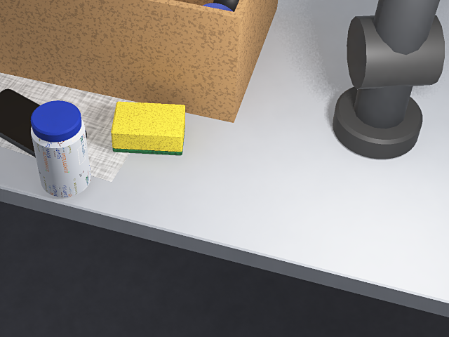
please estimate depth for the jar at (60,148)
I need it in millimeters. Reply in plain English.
Around 905 mm.

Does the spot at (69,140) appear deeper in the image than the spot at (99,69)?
no

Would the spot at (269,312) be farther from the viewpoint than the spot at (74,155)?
yes

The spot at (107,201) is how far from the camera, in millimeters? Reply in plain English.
It's 972 mm away.

